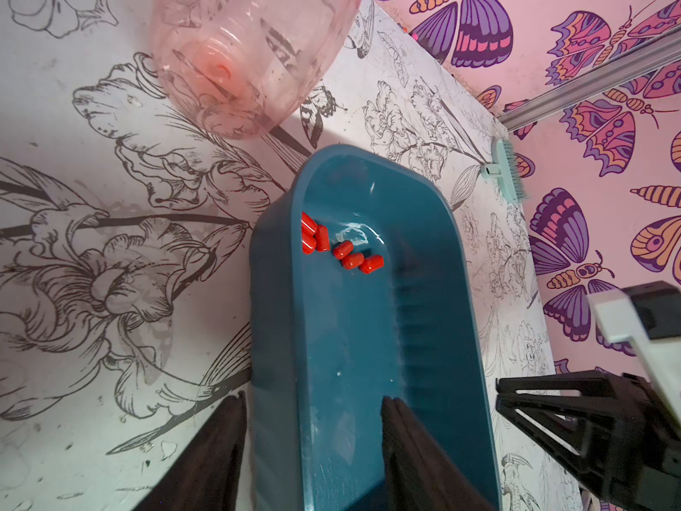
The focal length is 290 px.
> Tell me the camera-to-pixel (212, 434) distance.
Depth: 0.068 meters.
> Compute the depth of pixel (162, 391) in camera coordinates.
I'd say 0.128 meters.
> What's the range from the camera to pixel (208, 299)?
About 0.150 meters from the camera.
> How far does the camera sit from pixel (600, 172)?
Estimated at 0.594 meters.
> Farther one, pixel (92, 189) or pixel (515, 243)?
Pixel (515, 243) is farther.
